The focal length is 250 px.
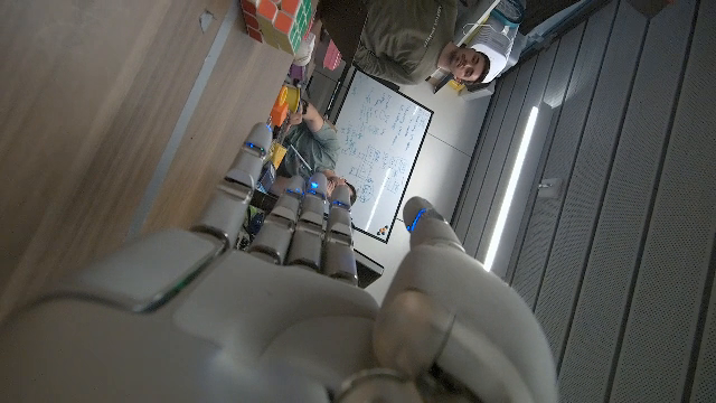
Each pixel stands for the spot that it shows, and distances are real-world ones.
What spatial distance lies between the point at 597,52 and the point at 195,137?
2641 millimetres

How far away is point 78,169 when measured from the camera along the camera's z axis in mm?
154

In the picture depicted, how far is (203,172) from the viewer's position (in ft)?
1.020

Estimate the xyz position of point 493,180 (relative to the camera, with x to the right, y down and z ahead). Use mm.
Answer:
(1283, -226, 2258)

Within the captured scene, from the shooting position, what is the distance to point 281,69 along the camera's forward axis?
1.510ft

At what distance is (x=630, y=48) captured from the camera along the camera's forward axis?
1567 millimetres

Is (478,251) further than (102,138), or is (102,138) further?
(478,251)

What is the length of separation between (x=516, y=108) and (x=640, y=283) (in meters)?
1.755

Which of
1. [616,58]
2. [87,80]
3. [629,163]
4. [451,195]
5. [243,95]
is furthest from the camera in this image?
[451,195]

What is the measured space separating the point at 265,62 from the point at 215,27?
15.8cm

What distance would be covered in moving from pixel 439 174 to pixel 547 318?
1531mm

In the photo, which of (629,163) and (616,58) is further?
(616,58)

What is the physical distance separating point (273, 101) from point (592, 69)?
7.775ft

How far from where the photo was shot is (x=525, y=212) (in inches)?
71.59

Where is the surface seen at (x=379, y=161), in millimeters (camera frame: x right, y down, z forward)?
(232, -369, 2155)

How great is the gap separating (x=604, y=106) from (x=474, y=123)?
1.235 metres

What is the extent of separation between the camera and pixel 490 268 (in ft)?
5.720

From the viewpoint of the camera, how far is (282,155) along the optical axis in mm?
982

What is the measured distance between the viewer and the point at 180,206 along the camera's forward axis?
0.957 ft

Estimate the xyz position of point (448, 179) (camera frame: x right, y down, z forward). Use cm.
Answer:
(100.8, -27.4, 263.0)

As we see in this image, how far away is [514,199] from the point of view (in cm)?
183.0

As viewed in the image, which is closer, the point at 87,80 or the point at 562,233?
the point at 87,80

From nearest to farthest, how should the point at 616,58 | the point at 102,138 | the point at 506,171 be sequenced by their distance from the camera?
1. the point at 102,138
2. the point at 616,58
3. the point at 506,171
